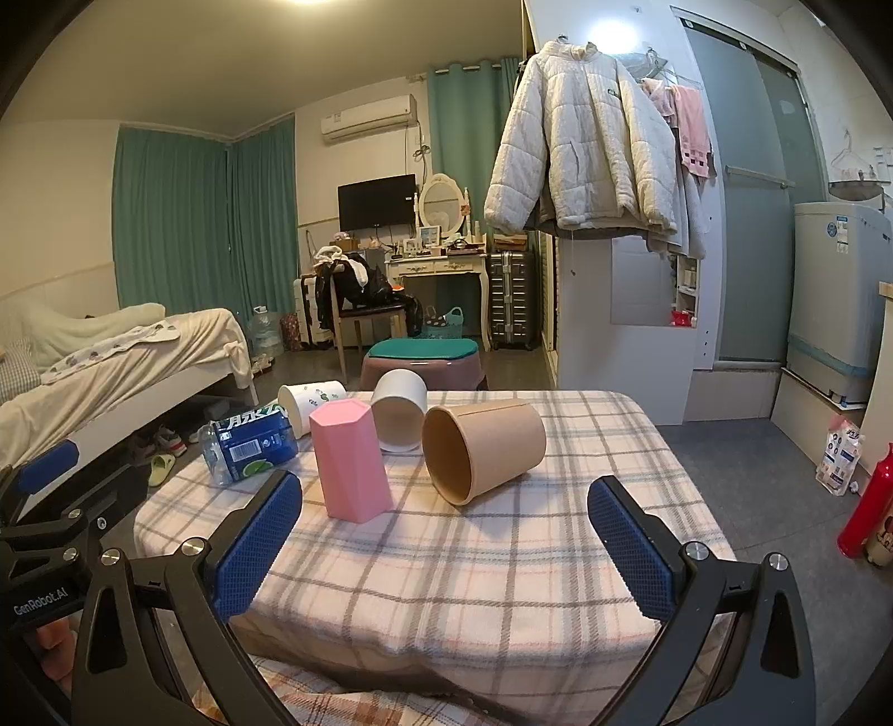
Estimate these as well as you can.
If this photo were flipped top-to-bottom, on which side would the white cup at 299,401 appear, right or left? left
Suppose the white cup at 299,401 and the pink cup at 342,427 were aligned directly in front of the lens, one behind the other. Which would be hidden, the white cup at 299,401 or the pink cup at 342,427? the white cup
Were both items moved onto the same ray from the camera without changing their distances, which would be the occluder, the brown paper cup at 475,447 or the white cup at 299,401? the brown paper cup
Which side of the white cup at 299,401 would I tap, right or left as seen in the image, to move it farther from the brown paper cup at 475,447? right
